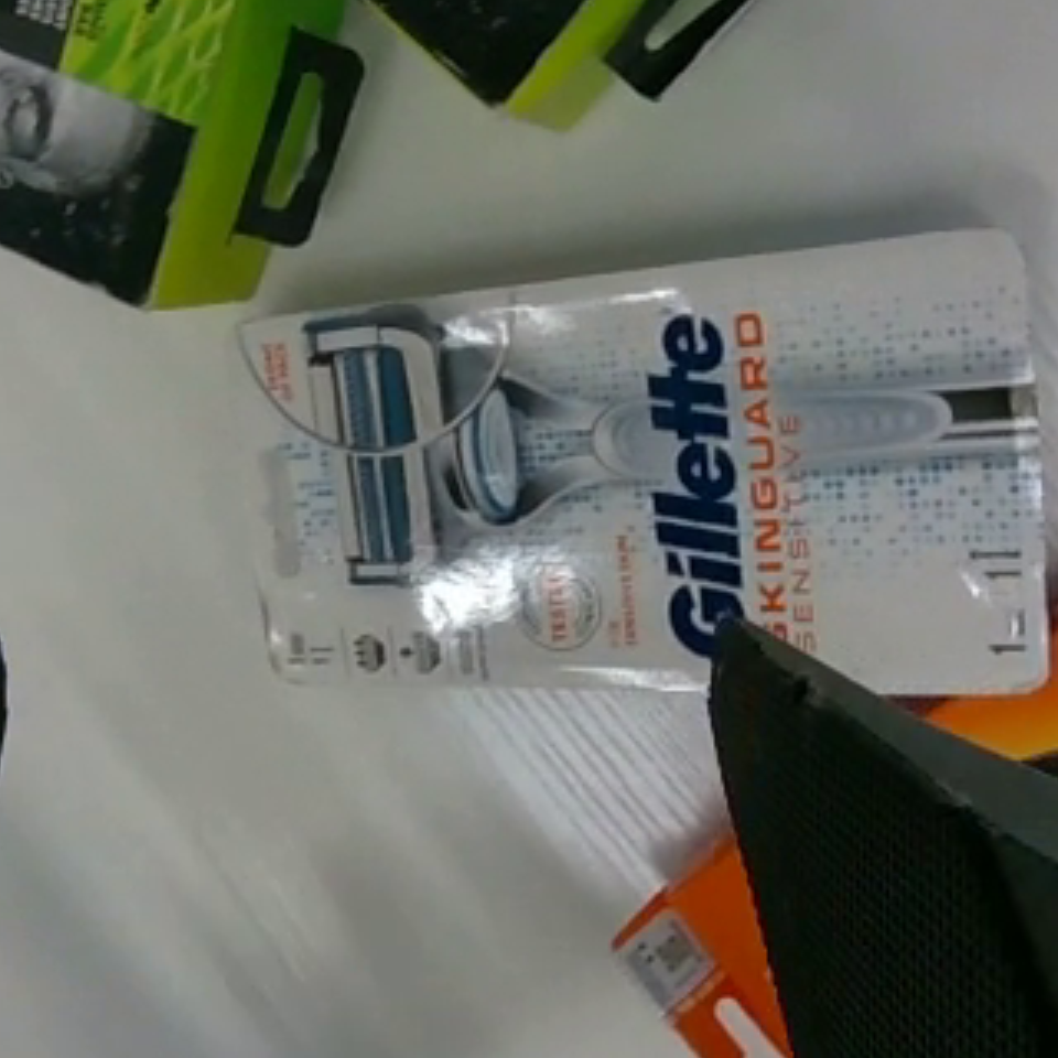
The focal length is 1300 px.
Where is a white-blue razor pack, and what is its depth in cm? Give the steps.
Position in the image: (520, 484)
Edges: (263, 519), (1038, 458)
Span in pixels = √((1038 − 263)² + (519 − 458)²) = 777 px
Physical span ≈ 19.2 cm
Depth = focal length × physical span / span in pixels = 1300 × 19.2 / 777 = 32.1 cm
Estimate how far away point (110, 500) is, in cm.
40.2
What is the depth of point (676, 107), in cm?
31.7
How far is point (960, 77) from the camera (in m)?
0.291
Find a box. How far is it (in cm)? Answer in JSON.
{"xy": [81, 64], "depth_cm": 31.8}
